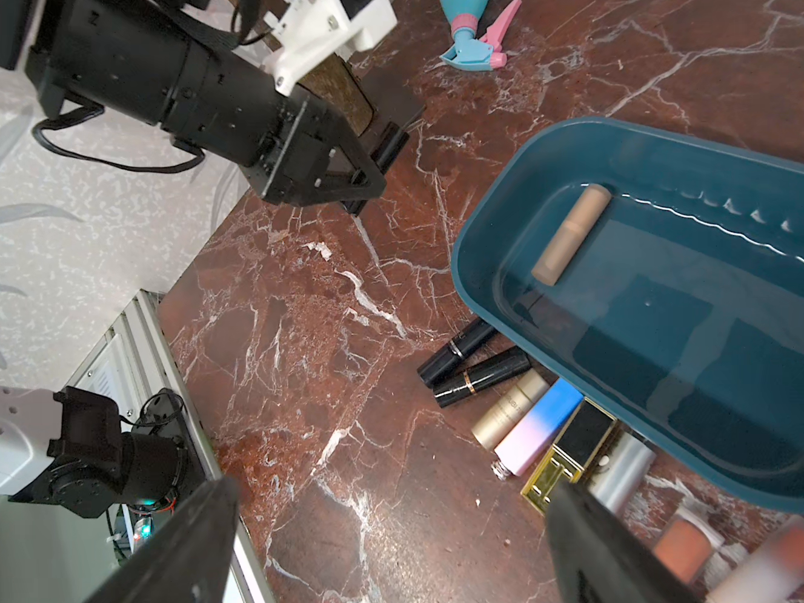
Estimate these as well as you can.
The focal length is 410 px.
Operator: Is 'go left' good advice for getting the gripper to the white screwed bracket at 314,29, judging by the camera view?
1: yes
2: no
Robot: 1
Operator: If the left and right halves of the photo were swapped, would the part of the teal storage box at 759,312 end up in the left half?
1: yes
2: no
Robot: 1
